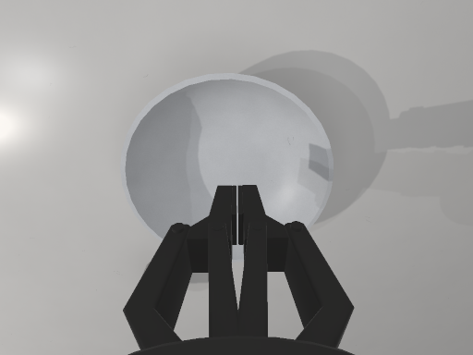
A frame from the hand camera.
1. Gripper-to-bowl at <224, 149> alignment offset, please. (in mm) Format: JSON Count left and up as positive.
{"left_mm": 9, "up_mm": 7}
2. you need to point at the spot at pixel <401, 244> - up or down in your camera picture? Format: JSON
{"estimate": "down"}
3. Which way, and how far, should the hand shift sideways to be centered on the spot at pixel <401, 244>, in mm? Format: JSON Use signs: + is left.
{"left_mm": -163}
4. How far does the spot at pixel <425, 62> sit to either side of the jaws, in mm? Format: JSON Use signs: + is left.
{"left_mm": -124}
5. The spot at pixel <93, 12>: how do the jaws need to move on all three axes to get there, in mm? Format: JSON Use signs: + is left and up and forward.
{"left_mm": 85, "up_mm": 91, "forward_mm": 63}
